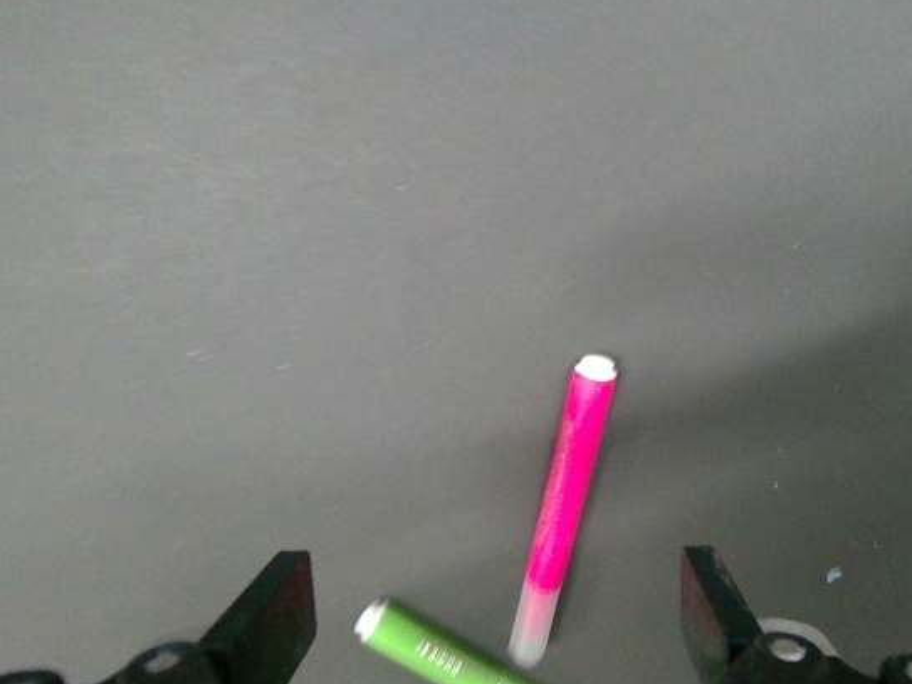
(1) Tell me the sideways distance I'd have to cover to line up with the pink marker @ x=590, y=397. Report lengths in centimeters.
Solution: 2.8 cm right, approximately.
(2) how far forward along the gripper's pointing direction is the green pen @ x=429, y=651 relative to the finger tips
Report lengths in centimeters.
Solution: 9.7 cm along the approach axis.
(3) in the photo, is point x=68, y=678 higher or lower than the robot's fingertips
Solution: In the photo, point x=68, y=678 appears lower than the robot's fingertips.
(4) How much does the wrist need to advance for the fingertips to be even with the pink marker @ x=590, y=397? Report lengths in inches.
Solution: 3.1 in from the fingertips.
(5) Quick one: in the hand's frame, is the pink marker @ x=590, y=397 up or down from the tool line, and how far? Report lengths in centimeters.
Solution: You'd move 3.7 cm up.
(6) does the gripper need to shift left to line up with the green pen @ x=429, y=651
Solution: Yes.
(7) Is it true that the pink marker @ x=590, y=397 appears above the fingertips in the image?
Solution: Yes.
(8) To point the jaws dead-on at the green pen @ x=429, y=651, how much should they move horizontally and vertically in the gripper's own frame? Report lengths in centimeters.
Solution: Shift 3.6 cm left and 7.2 cm down.
